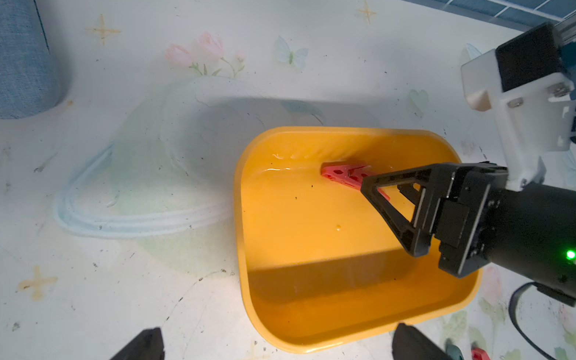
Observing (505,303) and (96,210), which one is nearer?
(96,210)

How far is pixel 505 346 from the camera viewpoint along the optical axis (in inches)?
13.10

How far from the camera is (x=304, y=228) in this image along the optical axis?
0.855 feet

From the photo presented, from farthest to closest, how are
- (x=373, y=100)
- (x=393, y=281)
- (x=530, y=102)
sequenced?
(x=373, y=100), (x=393, y=281), (x=530, y=102)

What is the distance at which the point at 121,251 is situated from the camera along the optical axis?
0.202 m

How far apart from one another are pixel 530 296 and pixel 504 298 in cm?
5.6

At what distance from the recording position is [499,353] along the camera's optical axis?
327mm

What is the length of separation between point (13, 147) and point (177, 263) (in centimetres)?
15.7

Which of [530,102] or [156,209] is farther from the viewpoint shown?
[156,209]

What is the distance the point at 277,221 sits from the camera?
0.826ft

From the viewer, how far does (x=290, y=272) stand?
246mm

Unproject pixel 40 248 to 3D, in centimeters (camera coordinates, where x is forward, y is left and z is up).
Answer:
(18.4, 19.5, -5.0)

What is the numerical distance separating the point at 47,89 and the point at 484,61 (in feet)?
1.003

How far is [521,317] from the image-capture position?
13.91 inches

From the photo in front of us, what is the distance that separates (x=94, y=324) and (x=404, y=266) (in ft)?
1.020

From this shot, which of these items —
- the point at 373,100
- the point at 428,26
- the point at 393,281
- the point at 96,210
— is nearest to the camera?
the point at 96,210

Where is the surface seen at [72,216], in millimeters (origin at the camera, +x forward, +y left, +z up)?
(195, 179, -28)

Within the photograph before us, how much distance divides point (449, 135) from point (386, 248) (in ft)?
0.646

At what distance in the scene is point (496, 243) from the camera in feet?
0.503

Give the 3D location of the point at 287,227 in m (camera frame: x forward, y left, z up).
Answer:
(0.254, 0.002, -0.047)

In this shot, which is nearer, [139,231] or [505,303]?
[139,231]

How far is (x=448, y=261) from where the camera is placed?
6.09 inches

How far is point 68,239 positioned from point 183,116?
0.137m
